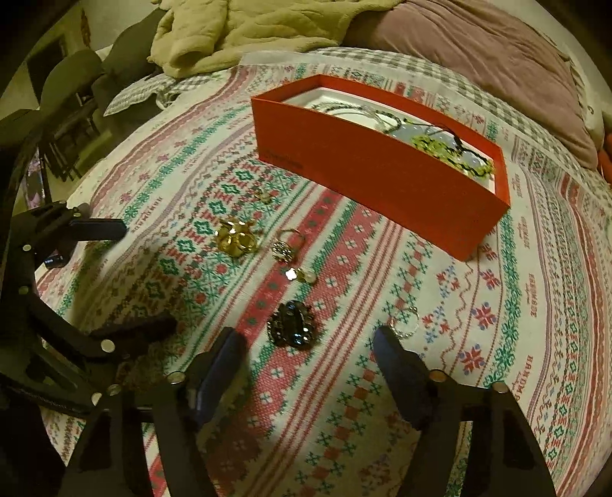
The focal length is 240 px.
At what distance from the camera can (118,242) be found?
0.487 feet

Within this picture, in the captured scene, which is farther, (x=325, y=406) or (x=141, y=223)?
(x=141, y=223)

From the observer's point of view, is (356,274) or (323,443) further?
(356,274)

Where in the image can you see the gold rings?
(235, 239)

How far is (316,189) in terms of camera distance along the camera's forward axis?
164 mm

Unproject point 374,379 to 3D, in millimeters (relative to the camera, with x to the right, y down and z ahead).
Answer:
(33, 54, 103)

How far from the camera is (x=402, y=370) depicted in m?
0.080

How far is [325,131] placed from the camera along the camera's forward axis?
0.127 meters

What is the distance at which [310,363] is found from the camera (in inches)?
4.33

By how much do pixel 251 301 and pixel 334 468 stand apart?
9.7 centimetres

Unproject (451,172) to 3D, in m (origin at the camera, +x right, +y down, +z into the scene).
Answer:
(0.076, -0.051, 0.099)

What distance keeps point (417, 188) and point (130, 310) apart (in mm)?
190

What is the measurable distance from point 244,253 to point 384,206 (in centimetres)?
9.5

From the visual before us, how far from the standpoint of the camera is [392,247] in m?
0.140

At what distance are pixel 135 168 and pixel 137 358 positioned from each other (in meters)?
0.242

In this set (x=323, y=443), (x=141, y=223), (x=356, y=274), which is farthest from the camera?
(x=141, y=223)

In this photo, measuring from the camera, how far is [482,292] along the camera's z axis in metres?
0.121

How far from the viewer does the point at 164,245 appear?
0.143 metres
